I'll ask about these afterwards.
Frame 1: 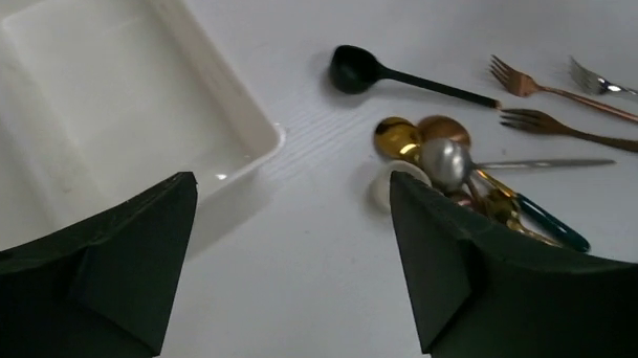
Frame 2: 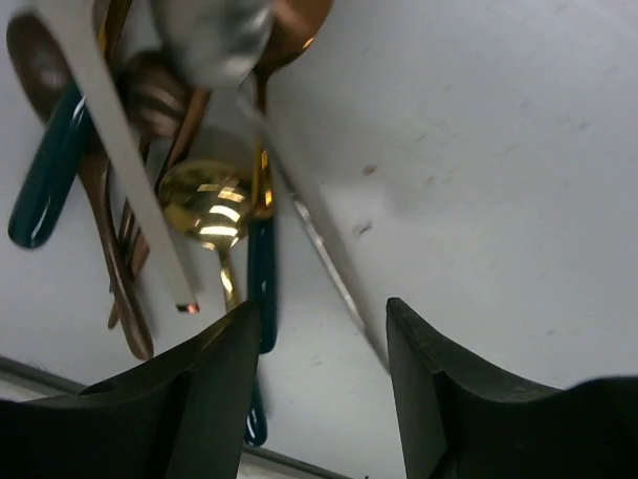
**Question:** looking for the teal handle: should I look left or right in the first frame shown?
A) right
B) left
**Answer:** A

